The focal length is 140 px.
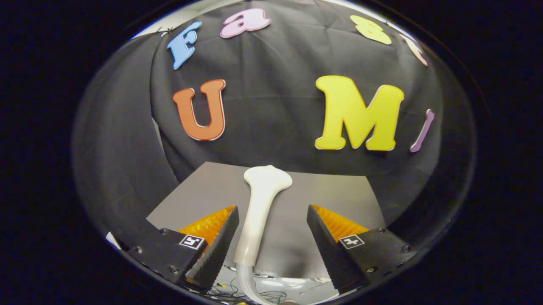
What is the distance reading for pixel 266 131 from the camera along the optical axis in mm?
502

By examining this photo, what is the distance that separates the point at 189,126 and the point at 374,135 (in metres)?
0.794

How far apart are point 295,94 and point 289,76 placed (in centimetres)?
7.7

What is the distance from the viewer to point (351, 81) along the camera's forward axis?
1.131 ft

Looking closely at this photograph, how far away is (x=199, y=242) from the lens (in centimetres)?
6.0

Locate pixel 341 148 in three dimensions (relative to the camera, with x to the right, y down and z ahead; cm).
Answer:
(25.5, -2.6, 48.6)

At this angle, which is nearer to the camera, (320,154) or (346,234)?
(346,234)

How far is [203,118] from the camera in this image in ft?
1.667

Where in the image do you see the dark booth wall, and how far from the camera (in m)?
(272,101), 0.441 m

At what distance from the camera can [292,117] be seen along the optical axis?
1.508 feet

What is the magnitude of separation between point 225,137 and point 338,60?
560 millimetres

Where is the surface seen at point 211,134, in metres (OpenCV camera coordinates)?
(-0.279, -0.102, 0.542)

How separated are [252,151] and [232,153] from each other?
0.095 meters

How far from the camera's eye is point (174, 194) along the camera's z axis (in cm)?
24.5

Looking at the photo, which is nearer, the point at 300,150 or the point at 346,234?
the point at 346,234

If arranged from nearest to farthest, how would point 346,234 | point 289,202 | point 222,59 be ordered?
1. point 346,234
2. point 289,202
3. point 222,59

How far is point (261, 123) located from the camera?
490 mm

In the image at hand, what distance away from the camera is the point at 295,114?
0.451 metres
